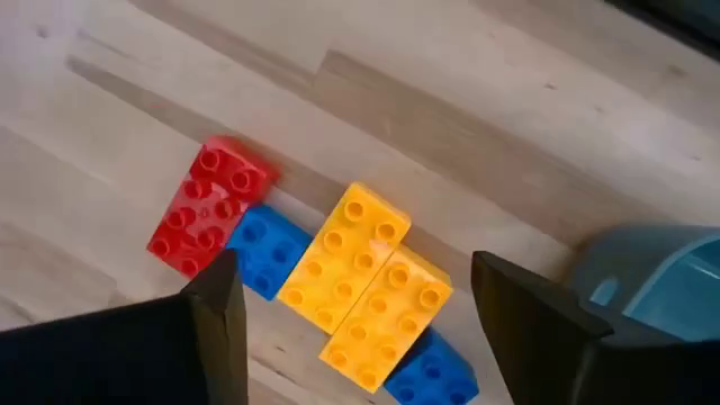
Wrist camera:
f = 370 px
how long is the red block located at 231,178
a. 6.5 centimetres
b. 3.3 centimetres
Answer:
a.
how long is the yellow brick located at 366,226
a. 4.3 centimetres
b. 6.4 centimetres
c. 2.9 centimetres
d. 9.6 centimetres
Answer:
b.
From the camera, how far is the yellow brick located at 366,226?
a. 7.6 centimetres
b. 15.8 centimetres
c. 10.9 centimetres
d. 5.2 centimetres
Answer:
b.
Planning a pinch grasp on the red block located at 231,178: how wide is it?
a. 9.4 centimetres
b. 5.3 centimetres
c. 3.0 centimetres
Answer:
c.
how far is the blue block located at 268,241 from the red block located at 231,178 in real life
a. 1.8 centimetres
b. 3.2 centimetres
c. 5.9 centimetres
d. 1.0 centimetres
Answer:
b.
